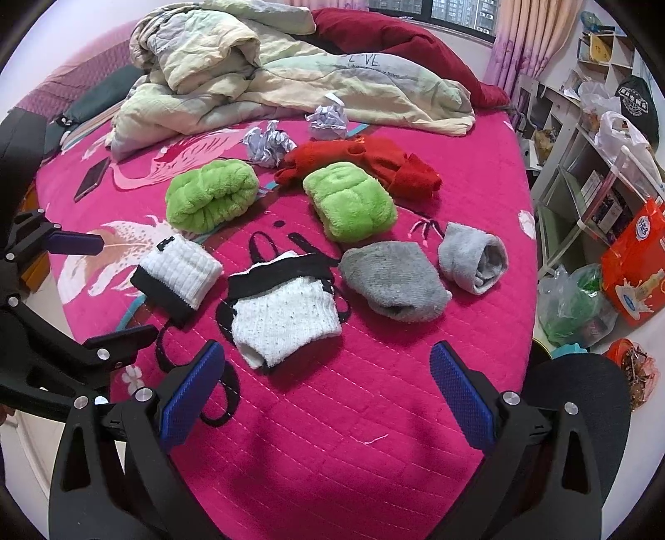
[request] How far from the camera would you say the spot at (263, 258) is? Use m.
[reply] 0.220 m
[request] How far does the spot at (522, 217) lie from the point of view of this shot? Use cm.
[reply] 28.5 cm
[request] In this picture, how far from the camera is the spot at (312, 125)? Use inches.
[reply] 12.8 in
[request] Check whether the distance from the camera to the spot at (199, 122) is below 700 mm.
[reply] yes
